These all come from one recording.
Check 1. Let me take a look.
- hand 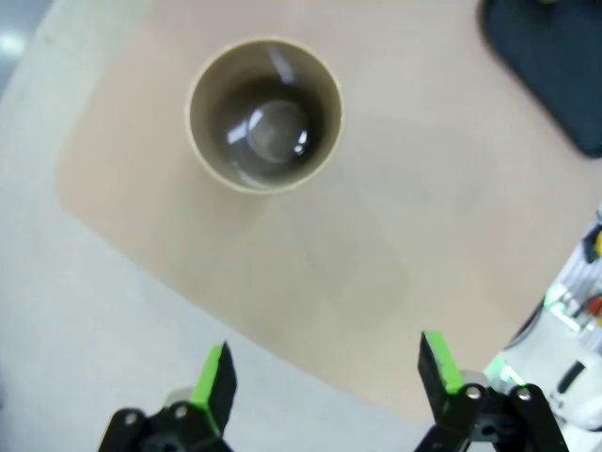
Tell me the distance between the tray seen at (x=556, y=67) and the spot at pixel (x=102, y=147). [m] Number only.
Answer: 0.55
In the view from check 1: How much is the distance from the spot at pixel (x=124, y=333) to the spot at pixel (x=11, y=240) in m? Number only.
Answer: 0.22
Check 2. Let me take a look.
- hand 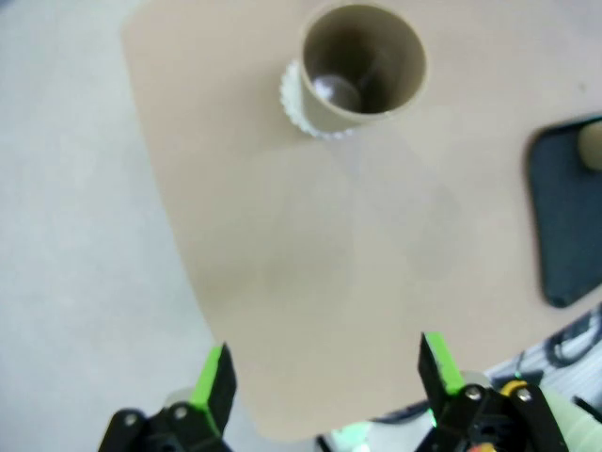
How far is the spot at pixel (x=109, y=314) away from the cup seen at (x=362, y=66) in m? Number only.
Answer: 0.47
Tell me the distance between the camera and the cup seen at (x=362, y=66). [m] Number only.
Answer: 0.29
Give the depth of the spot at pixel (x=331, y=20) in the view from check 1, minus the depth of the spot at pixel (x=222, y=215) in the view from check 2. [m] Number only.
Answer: -0.06
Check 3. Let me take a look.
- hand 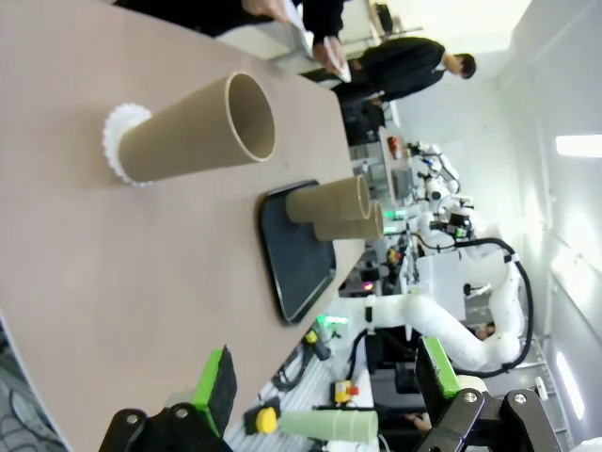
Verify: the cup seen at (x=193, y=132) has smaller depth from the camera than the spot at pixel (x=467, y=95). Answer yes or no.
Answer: Yes
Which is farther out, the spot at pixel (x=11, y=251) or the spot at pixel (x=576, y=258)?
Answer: spot at pixel (x=576, y=258)
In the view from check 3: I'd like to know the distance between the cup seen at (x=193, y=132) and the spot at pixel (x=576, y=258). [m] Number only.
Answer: 3.99
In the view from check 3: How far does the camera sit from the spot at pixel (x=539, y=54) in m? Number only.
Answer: 2.98
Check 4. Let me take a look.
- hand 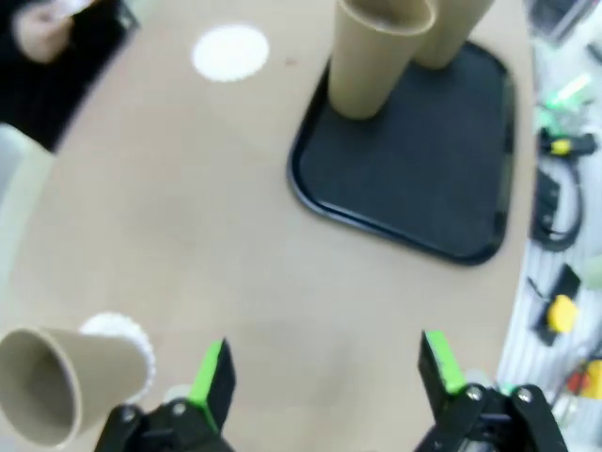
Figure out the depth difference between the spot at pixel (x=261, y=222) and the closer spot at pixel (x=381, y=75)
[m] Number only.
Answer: 0.06
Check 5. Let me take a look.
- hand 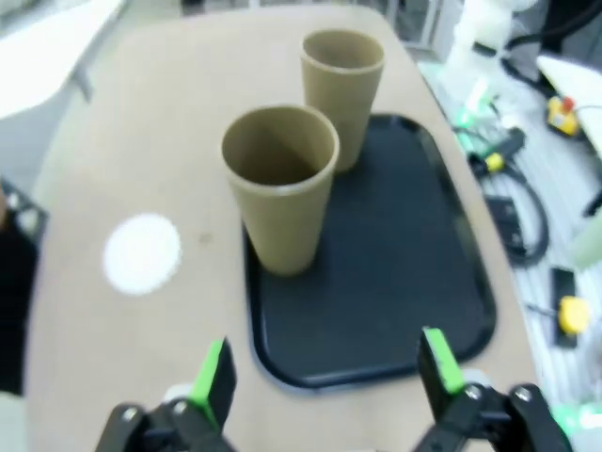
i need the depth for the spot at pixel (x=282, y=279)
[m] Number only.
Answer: 0.36
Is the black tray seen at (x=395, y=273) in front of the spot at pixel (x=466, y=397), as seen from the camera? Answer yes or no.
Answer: No
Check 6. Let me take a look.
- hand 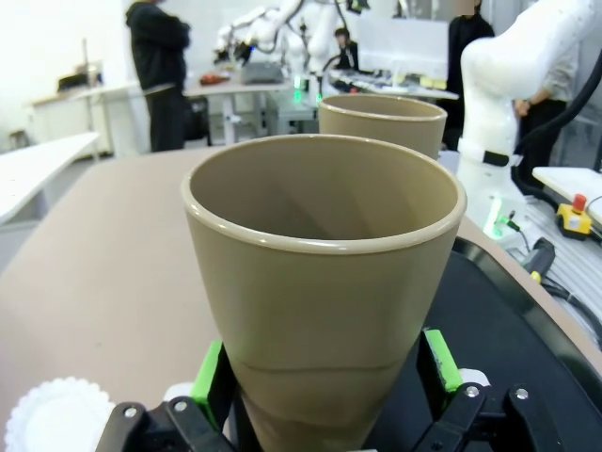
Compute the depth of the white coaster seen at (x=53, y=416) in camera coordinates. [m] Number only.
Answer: 0.17
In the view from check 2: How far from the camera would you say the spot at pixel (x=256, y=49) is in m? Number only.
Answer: 0.34
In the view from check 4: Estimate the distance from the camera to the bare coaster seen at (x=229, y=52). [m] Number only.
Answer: 0.40
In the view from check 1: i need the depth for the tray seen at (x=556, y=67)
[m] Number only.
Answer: 0.31
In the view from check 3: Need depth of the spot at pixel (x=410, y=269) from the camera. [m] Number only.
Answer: 2.80
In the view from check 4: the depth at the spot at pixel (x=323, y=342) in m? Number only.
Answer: 0.33
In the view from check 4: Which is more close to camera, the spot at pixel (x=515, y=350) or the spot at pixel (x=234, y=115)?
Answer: spot at pixel (x=234, y=115)
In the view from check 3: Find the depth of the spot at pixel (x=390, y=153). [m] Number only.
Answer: 2.46
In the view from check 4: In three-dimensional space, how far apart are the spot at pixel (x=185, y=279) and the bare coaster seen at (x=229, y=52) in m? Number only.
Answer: 0.29
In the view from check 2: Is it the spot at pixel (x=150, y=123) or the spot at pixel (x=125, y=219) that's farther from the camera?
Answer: spot at pixel (x=125, y=219)
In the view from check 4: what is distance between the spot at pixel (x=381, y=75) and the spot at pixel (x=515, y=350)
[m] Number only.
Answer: 0.48
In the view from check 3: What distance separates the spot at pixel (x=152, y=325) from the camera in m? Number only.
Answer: 0.36
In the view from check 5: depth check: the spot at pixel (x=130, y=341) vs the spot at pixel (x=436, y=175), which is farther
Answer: spot at pixel (x=436, y=175)
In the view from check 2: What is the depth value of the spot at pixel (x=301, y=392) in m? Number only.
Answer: 0.40
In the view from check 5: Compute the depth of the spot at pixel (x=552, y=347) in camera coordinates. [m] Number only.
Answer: 0.44
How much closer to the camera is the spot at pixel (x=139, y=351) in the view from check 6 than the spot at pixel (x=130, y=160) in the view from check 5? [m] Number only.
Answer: 0.21
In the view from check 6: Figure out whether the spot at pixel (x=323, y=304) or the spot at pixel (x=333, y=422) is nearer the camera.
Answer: spot at pixel (x=323, y=304)
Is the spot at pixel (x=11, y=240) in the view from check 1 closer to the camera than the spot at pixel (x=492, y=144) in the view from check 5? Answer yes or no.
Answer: Yes
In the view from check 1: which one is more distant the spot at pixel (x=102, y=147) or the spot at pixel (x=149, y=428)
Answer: spot at pixel (x=102, y=147)
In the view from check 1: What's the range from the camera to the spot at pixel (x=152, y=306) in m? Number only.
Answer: 0.40
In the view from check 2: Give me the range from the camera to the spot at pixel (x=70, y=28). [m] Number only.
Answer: 0.35
